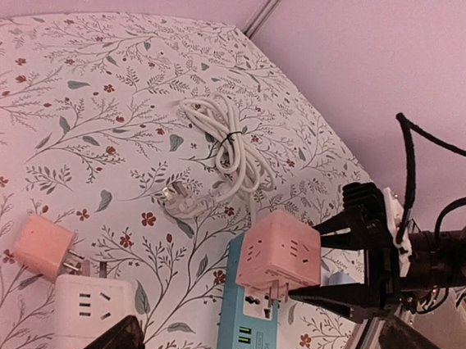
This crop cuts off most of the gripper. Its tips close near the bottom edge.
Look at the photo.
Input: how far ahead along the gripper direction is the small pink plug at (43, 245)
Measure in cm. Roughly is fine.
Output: 8 cm
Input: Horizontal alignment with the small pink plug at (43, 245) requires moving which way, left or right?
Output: left
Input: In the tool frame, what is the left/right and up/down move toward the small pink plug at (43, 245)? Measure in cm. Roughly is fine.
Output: left 17 cm, down 2 cm
